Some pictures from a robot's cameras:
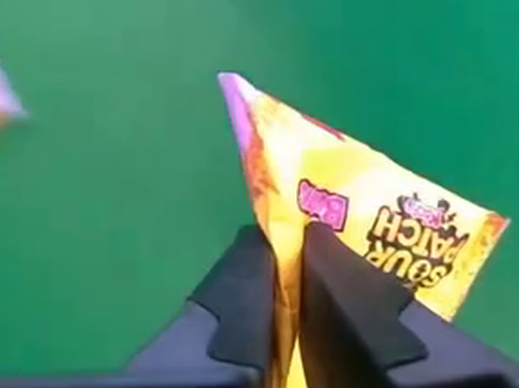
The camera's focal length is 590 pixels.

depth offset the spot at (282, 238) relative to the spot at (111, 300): -0.10 m
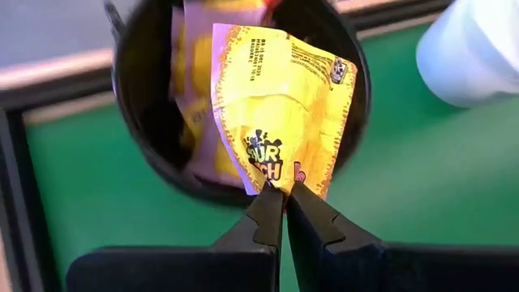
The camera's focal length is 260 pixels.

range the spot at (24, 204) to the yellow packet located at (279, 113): 0.22 m
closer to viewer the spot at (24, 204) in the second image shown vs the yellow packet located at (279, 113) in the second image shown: the yellow packet located at (279, 113) in the second image shown
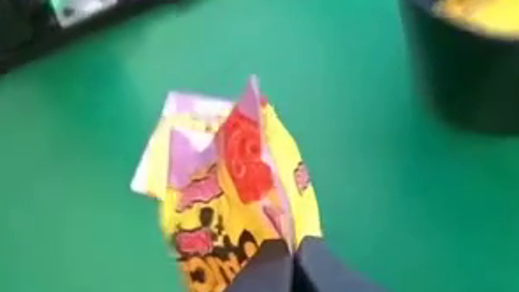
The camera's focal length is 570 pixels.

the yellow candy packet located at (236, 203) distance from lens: 0.12 m
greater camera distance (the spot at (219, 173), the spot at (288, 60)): the spot at (288, 60)
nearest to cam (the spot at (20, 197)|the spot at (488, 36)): the spot at (488, 36)
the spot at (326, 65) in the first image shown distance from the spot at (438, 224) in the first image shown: 0.08 m
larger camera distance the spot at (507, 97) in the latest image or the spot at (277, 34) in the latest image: the spot at (277, 34) in the latest image
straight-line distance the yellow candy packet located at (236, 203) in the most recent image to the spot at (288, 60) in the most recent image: 0.31 m
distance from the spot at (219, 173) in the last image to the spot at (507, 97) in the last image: 0.23 m
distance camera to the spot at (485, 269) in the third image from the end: 0.18 m
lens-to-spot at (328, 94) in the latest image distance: 0.39 m
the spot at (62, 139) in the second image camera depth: 0.23 m
